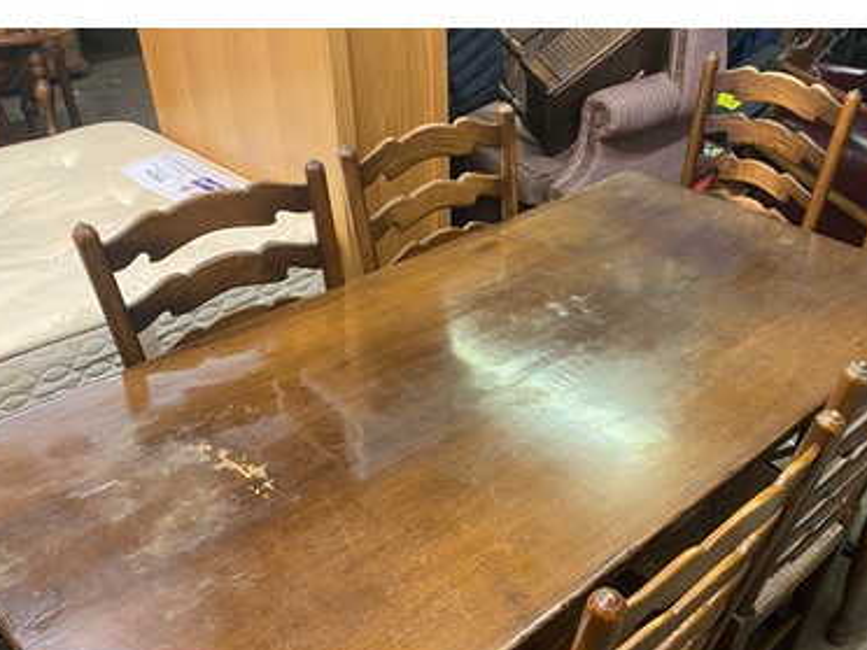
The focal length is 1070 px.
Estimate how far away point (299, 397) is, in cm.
152.4
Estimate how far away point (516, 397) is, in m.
1.546
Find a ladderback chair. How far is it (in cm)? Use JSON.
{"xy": [809, 516], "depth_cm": 156.7}
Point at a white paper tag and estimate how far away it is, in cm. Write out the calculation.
Position in the image: (178, 175)
Opposite edges: (122, 168), (245, 185)
Size in pixels = sqrt((245 - 122)^2 + (185 - 168)^2) = 124 px
Physical size: about 28.6 cm
Distance = focal length * physical size / size in pixels = 1070 * 28.6 / 124 = 246.8 cm
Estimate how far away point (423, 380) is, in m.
1.564
